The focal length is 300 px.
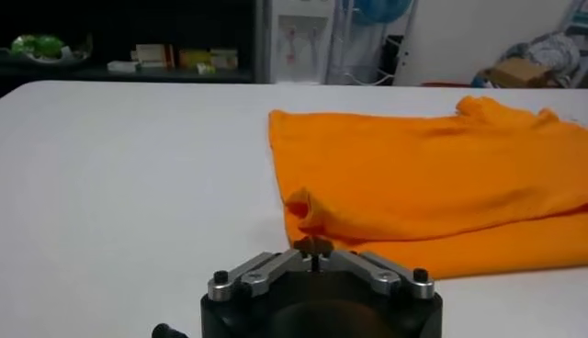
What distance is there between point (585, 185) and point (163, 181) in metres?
0.477

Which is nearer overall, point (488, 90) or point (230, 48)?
point (488, 90)

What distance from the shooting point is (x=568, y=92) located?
66.6 centimetres

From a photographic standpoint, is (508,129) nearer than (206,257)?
No

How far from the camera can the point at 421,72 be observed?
80.81 inches

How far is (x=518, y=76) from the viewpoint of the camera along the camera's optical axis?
1.858m

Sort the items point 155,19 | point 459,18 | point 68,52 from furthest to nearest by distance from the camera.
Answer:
1. point 459,18
2. point 155,19
3. point 68,52

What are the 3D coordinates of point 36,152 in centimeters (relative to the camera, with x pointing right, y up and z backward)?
(-28.4, 2.4, -33.0)

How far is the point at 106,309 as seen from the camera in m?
0.196

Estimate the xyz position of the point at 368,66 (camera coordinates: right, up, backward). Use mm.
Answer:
(480, 689, -1943)

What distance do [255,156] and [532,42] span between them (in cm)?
251.6

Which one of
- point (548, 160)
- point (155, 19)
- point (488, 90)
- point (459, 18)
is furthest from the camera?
point (459, 18)

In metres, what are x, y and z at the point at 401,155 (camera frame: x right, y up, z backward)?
(0.135, 0.023, -0.382)

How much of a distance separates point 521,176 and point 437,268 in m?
0.216

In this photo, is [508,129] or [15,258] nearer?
[15,258]

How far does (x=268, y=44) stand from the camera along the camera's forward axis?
1.460m

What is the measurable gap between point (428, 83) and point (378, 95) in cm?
181.2

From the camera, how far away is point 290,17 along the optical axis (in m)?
1.372

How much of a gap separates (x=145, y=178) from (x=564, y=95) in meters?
0.833

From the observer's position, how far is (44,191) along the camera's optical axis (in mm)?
282

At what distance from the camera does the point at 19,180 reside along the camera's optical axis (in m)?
0.291

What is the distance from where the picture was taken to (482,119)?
49.0cm

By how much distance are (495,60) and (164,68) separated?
2168mm
